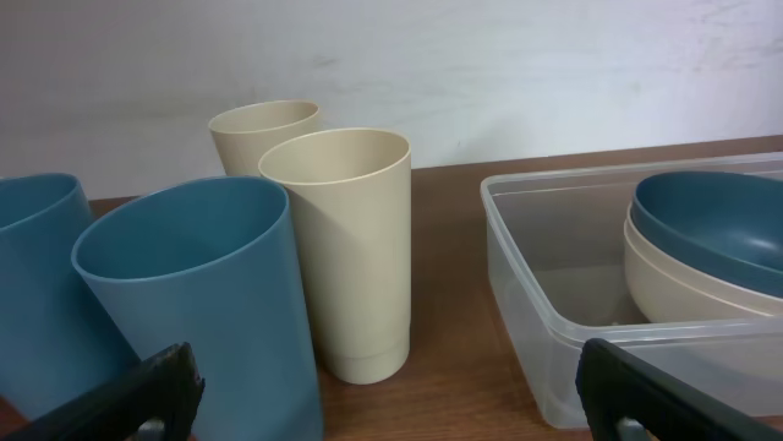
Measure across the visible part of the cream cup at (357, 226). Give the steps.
Actual span: about 18.1 cm
Edges: (325, 131), (403, 363)
Span in the image = sqrt((403 - 325)^2 + (363 - 131)^2) = 245 px
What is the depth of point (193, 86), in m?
0.566
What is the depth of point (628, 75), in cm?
59.9
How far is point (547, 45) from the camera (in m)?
0.573
